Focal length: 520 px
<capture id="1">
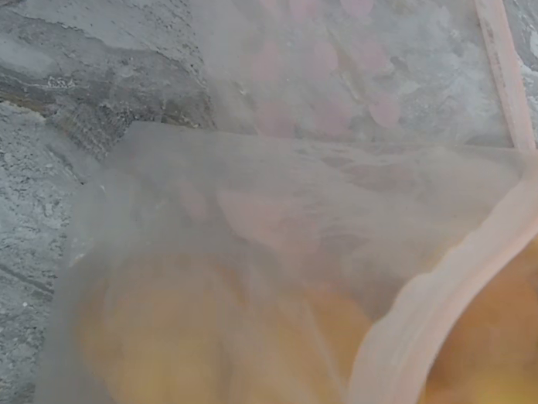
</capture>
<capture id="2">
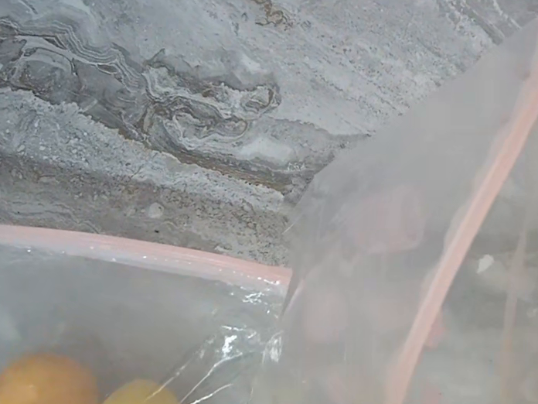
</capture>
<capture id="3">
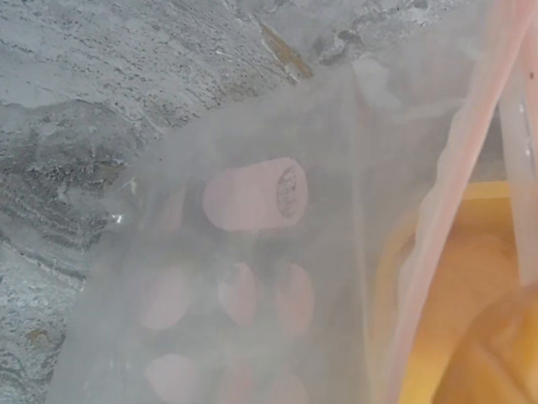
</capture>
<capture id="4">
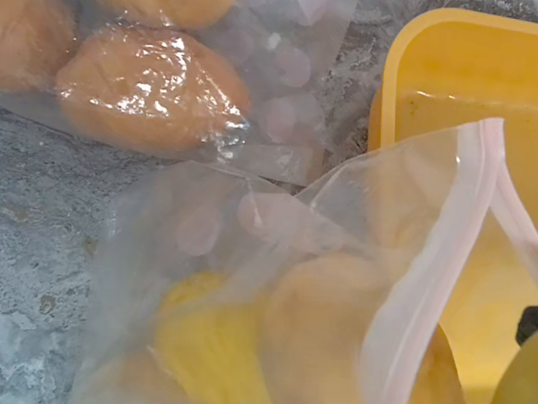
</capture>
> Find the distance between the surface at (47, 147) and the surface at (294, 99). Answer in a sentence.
It comes to 13.5 centimeters.
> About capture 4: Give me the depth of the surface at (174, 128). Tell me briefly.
Roughly 27.4 centimeters from the viewpoint.
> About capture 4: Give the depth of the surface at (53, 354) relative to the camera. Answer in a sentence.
I'd say 29.2 centimeters.
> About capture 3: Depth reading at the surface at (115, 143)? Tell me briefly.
Close to 30.4 centimeters.
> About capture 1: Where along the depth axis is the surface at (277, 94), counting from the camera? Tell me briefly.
Around 32.5 centimeters.
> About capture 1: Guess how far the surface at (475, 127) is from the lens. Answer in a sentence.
I'd estimate 35.5 centimeters.
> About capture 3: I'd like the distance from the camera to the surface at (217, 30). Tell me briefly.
About 31.8 centimeters from the camera.
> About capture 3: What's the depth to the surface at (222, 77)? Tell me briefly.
Close to 31.2 centimeters.
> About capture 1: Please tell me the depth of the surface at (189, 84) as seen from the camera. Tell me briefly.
31.4 centimeters.
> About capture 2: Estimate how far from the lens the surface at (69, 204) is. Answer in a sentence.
The camera is 38.5 centimeters from the surface at (69, 204).
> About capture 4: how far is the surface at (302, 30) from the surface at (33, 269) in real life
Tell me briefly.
roughly 19.6 centimeters
